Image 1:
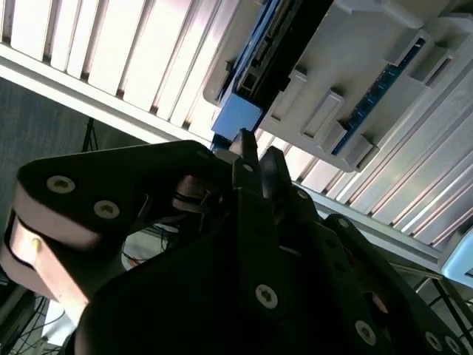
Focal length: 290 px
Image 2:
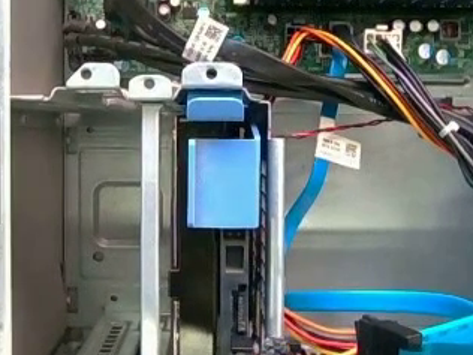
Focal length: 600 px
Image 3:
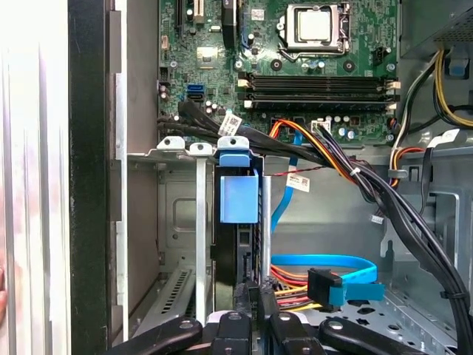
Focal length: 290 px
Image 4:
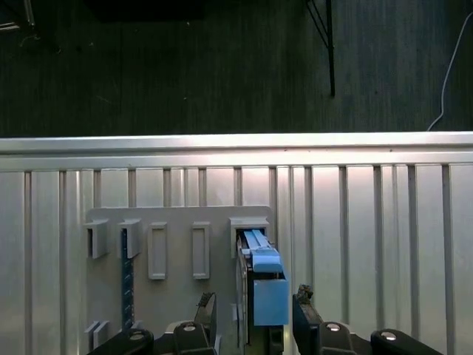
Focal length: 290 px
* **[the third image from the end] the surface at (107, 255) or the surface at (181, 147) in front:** The surface at (181, 147)
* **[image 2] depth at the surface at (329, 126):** 27 cm
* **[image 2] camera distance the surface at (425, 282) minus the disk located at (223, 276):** 16 cm
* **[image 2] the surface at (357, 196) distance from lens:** 34 cm
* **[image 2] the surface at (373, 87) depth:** 27 cm
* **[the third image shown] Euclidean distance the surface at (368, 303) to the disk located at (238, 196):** 19 cm
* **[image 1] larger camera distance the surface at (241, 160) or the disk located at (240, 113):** The disk located at (240, 113)
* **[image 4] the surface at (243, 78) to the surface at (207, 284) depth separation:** 82 cm
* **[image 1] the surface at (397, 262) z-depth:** 142 cm
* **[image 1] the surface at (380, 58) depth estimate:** 29 cm
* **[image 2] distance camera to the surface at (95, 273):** 33 cm
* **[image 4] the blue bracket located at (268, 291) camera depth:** 17 cm
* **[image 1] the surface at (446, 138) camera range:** 34 cm
